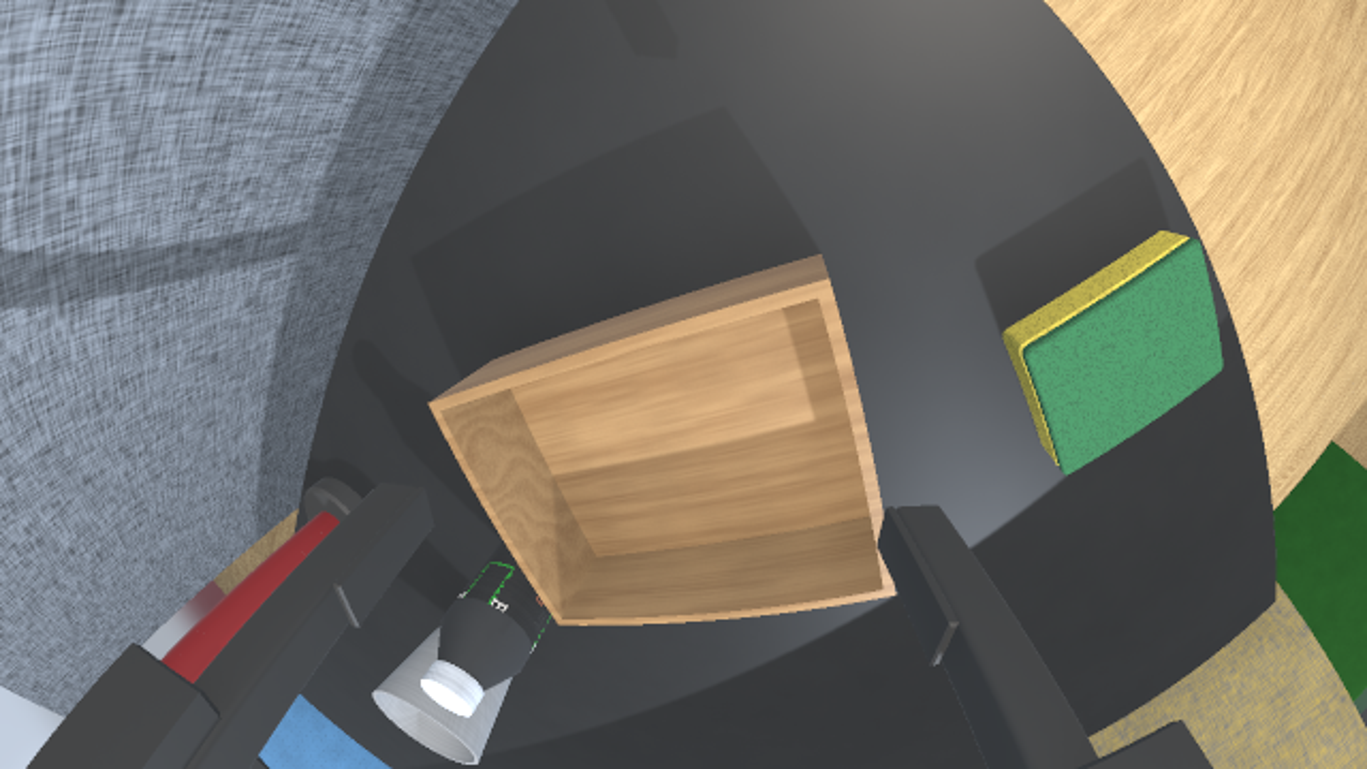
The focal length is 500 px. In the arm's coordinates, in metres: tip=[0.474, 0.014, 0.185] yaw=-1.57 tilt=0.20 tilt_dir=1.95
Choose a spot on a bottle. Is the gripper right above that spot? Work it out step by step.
Bottle: at (485, 633)
Spot straight below the gripper: (729, 342)
Gap right in the image ~ -0.099 m
Gap up in the image ~ -0.128 m
Image right, in the arm's axes = (cos(yaw), sin(yaw)) = (cos(-1.57), sin(-1.57)) = (0.001, -1.000)
Image up, in the arm's axes = (-sin(yaw), cos(yaw)) = (1.000, 0.001)
Move = gap right * image right + gap up * image up = -0.099 * (0.001, -1.000) + (-0.128) * (1.000, 0.001) = (-0.128, 0.099) m
Goal = tip + move = (0.474, 0.014) + (-0.128, 0.099) = (0.346, 0.113) m
Length of the move = sqrt((-0.128)**2 + 0.099**2) = 0.162 m
Lined up (within 0.02 m)? 0.162 >= 0.02, so no
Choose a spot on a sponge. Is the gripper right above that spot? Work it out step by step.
Sponge: at (1118, 349)
Spot straight below the gripper: (729, 342)
Gap right in the image ~ 0.168 m
Gap up in the image ~ 0.026 m
Image right, in the arm's axes = (cos(yaw), sin(yaw)) = (cos(-1.57), sin(-1.57)) = (0.001, -1.000)
Image up, in the arm's axes = (-sin(yaw), cos(yaw)) = (1.000, 0.001)
Move = gap right * image right + gap up * image up = 0.168 * (0.001, -1.000) + 0.026 * (1.000, 0.001) = (0.026, -0.168) m
Goal = tip + move = (0.474, 0.014) + (0.026, -0.168) = (0.500, -0.154) m
Length of the move = sqrt(0.026**2 + (-0.168)**2) = 0.170 m
Lined up (within 0.02 m)? 0.170 >= 0.02, so no
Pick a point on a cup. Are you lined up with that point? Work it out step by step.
Cup: at (423, 727)
Spot straight below the gripper: (729, 342)
Gap right in the image ~ -0.202 m
Gap up in the image ~ -0.293 m
Image right, in the arm's axes = (cos(yaw), sin(yaw)) = (cos(-1.57), sin(-1.57)) = (0.001, -1.000)
Image up, in the arm's axes = (-sin(yaw), cos(yaw)) = (1.000, 0.001)
Move = gap right * image right + gap up * image up = -0.202 * (0.001, -1.000) + (-0.293) * (1.000, 0.001) = (-0.293, 0.202) m
Goal = tip + move = (0.474, 0.014) + (-0.293, 0.202) = (0.181, 0.216) m
Length of the move = sqrt((-0.293)**2 + 0.202**2) = 0.356 m
Lined up (within 0.02 m)? 0.356 >= 0.02, so no
